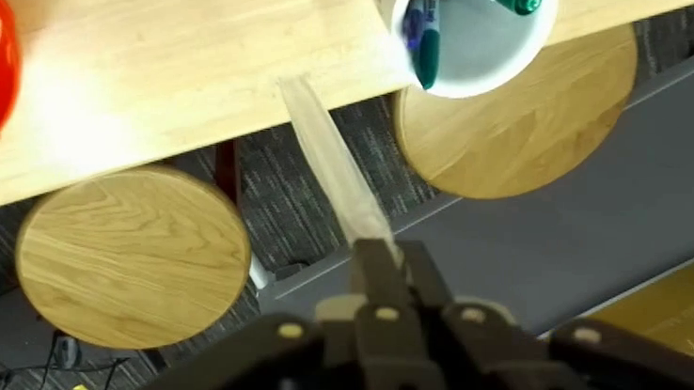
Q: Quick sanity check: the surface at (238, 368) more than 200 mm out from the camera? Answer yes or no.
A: No.
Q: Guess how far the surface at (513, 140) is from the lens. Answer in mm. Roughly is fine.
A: About 978 mm.
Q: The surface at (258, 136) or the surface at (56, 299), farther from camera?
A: The surface at (258, 136).
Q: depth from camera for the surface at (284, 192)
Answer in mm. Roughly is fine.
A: About 1695 mm.
